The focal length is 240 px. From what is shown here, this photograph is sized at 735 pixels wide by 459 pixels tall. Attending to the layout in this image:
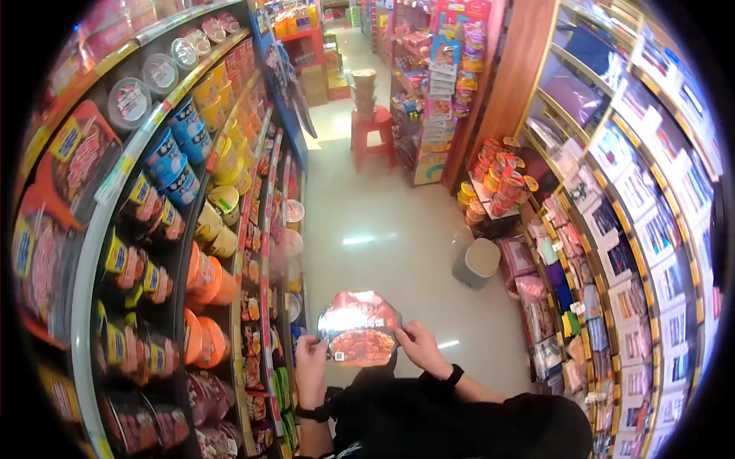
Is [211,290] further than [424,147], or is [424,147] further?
[424,147]

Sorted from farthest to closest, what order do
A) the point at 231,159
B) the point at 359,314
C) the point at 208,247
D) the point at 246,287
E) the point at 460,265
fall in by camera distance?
the point at 460,265 → the point at 246,287 → the point at 231,159 → the point at 208,247 → the point at 359,314

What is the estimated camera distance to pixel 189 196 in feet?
1.64

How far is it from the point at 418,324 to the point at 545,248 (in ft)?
3.73

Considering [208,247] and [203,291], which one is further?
[208,247]

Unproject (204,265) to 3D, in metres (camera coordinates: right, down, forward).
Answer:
(-0.433, 0.082, 0.495)

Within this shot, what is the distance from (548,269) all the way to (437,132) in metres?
1.07

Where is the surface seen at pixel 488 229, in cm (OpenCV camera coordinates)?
(81.5, -3.4, 149.1)

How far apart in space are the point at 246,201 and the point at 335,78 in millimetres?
2335

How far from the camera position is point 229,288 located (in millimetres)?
613

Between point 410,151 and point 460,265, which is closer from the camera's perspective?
point 460,265

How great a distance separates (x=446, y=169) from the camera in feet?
5.33

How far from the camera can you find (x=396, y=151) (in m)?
1.77

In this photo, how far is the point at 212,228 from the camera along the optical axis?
60.8cm

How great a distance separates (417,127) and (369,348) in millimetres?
1355

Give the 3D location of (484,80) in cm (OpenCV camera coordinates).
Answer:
(60.2, -80.8, 94.0)

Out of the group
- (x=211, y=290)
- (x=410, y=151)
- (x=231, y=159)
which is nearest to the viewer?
(x=211, y=290)

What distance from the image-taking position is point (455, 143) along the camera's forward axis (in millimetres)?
1413

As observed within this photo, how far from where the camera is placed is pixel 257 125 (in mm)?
993

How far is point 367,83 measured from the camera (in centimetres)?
128.4

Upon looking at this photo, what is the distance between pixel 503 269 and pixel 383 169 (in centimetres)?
119.9

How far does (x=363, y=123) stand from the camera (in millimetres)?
1512

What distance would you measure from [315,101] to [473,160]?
6.317 ft
